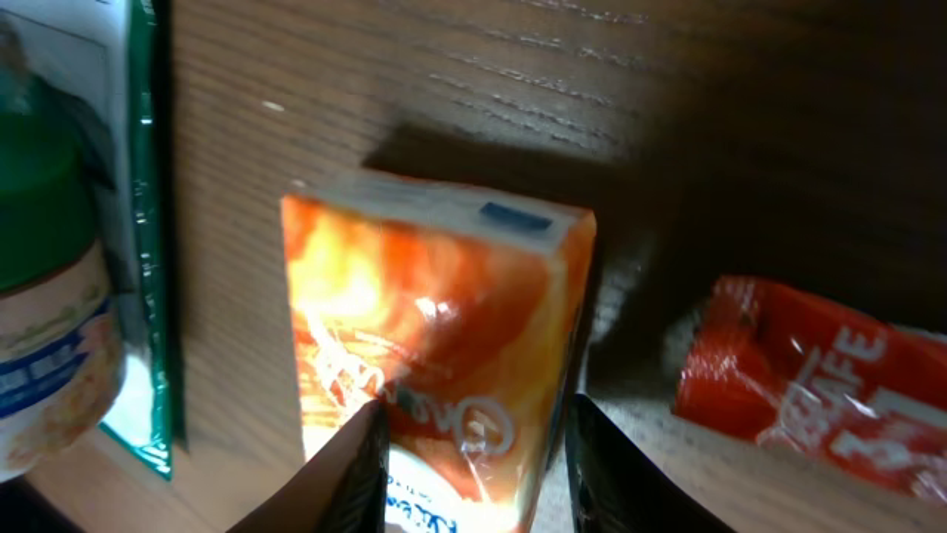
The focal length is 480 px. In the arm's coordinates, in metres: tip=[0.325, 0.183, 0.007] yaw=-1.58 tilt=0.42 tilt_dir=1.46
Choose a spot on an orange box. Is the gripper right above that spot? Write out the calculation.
Orange box: at (438, 267)
Going straight down, the gripper lands at: (468, 440)
Offset right in the image ≈ -0.002 m
Offset up in the image ≈ 0.039 m
Image right, in the arm's axes = (cos(yaw), sin(yaw)) = (cos(-1.58), sin(-1.58)) = (-0.009, -1.000)
Image up, in the arm's axes = (-sin(yaw), cos(yaw)) = (1.000, -0.009)
Move = offset right × image right + offset up × image up = -0.002 × (-0.009, -1.000) + 0.039 × (1.000, -0.009) = (0.039, 0.002) m
Target = tip + move = (0.325, 0.183) + (0.039, 0.002) = (0.364, 0.185) m
Distance to move = √(0.039² + 0.002²) = 0.039 m
Lined up (within 0.02 m)? 0.039 ≥ 0.02, so no
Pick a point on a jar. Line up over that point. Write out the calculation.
Jar: at (61, 342)
Going straight down, the gripper lands at: (468, 440)
Offset right in the image ≈ -0.109 m
Offset up in the image ≈ 0.002 m
Image right, in the arm's axes = (cos(yaw), sin(yaw)) = (cos(-1.58), sin(-1.58)) = (-0.009, -1.000)
Image up, in the arm's axes = (-sin(yaw), cos(yaw)) = (1.000, -0.009)
Move = offset right × image right + offset up × image up = -0.109 × (-0.009, -1.000) + 0.002 × (1.000, -0.009) = (0.003, 0.109) m
Target = tip + move = (0.325, 0.183) + (0.003, 0.109) = (0.328, 0.292) m
Distance to move = √(0.003² + 0.109²) = 0.109 m
Lined up before moving (within 0.02 m)? 0.109 ≥ 0.02, so no
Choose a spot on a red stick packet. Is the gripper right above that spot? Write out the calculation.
Red stick packet: at (807, 378)
Going straight down, the gripper lands at: (468, 440)
Offset right in the image ≈ 0.052 m
Offset up in the image ≈ 0.026 m
Image right, in the arm's axes = (cos(yaw), sin(yaw)) = (cos(-1.58), sin(-1.58)) = (-0.009, -1.000)
Image up, in the arm's axes = (-sin(yaw), cos(yaw)) = (1.000, -0.009)
Move = offset right × image right + offset up × image up = 0.052 × (-0.009, -1.000) + 0.026 × (1.000, -0.009) = (0.026, -0.052) m
Target = tip + move = (0.325, 0.183) + (0.026, -0.052) = (0.351, 0.131) m
Distance to move = √(0.026² + (-0.052)²) = 0.058 m
Lined up (within 0.02 m)? 0.058 ≥ 0.02, so no
